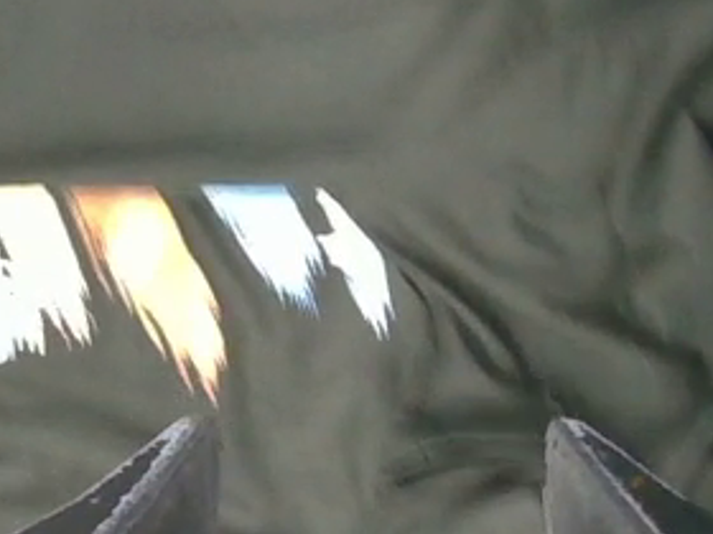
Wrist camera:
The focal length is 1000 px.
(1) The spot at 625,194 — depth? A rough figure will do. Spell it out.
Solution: Thirty-three centimetres.
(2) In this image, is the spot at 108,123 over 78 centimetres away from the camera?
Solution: No.
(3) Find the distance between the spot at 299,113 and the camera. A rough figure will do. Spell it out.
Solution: Thirty-seven centimetres.
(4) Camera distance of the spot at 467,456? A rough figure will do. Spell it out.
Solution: Thirty-seven centimetres.
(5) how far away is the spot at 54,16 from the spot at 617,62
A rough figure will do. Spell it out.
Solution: Twenty-one centimetres.
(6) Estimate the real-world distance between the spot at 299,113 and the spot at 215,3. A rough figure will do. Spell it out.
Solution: Five centimetres.
